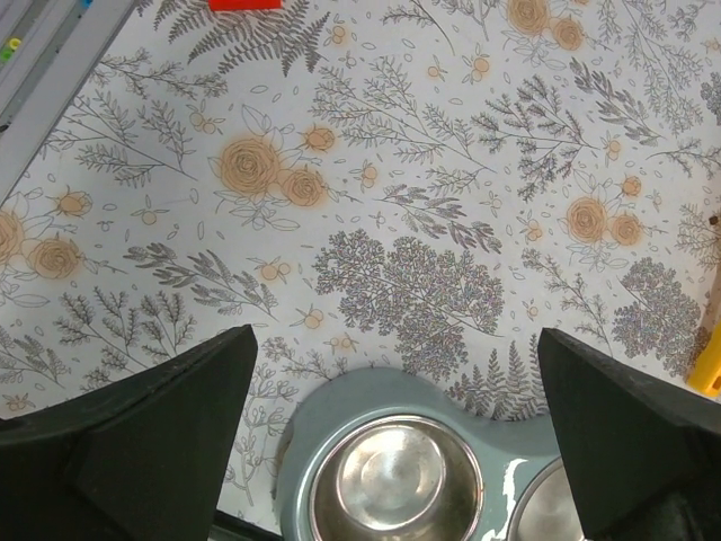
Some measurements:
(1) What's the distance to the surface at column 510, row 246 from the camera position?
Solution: It's roughly 39.0 cm from the lens.
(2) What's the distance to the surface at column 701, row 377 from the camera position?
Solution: It's roughly 40.0 cm from the lens.
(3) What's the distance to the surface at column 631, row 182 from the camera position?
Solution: It's roughly 41.0 cm from the lens.
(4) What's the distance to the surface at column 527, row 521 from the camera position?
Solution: It's roughly 34.2 cm from the lens.
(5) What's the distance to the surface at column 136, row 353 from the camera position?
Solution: It's roughly 34.5 cm from the lens.
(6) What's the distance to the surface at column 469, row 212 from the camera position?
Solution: It's roughly 38.5 cm from the lens.
